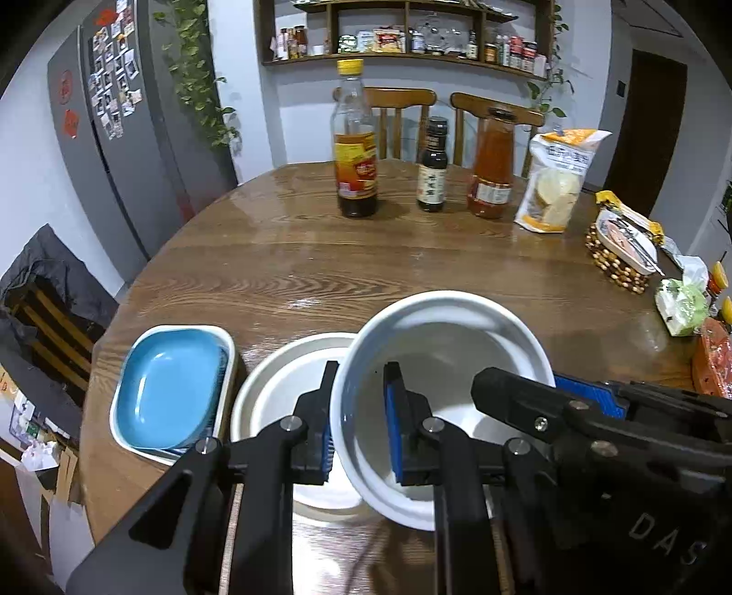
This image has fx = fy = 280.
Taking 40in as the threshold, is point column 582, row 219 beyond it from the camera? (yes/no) No.
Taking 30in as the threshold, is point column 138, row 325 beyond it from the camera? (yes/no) No.
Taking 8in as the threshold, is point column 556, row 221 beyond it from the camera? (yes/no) Yes.
